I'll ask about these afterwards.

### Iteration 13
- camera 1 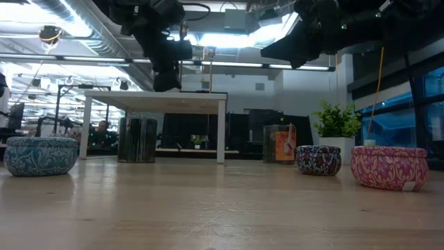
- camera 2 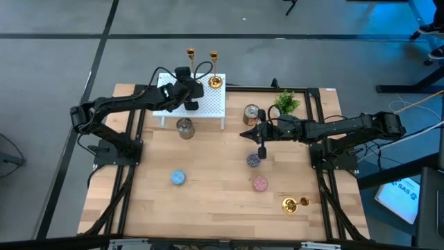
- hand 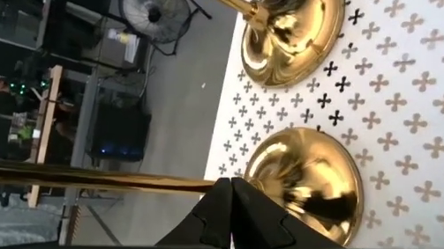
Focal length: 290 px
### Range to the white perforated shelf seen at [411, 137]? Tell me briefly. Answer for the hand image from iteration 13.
Close to 0.11 meters.


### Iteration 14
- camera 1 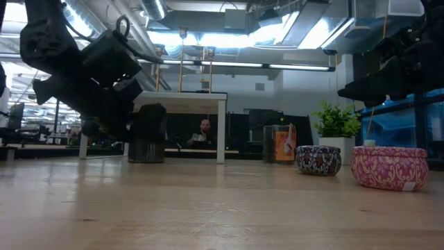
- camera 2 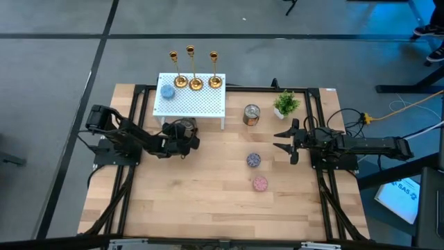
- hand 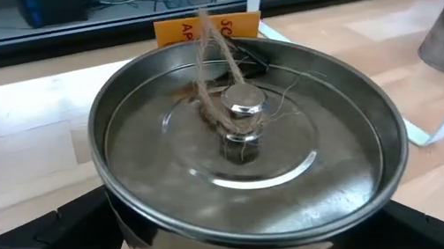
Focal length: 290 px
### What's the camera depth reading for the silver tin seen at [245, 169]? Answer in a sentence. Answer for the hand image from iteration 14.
It's about 0.09 meters away.

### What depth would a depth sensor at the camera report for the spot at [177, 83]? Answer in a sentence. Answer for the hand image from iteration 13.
Its depth is about 2.46 meters.

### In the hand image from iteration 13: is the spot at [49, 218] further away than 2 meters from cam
Yes.

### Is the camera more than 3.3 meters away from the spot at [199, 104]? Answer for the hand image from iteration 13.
No.

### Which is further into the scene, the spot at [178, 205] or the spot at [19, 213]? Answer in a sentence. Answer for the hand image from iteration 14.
My answer is the spot at [19, 213].

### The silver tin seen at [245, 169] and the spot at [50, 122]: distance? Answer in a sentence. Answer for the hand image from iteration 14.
They're about 0.17 meters apart.

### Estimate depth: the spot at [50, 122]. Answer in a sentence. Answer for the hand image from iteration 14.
That's 0.20 meters.

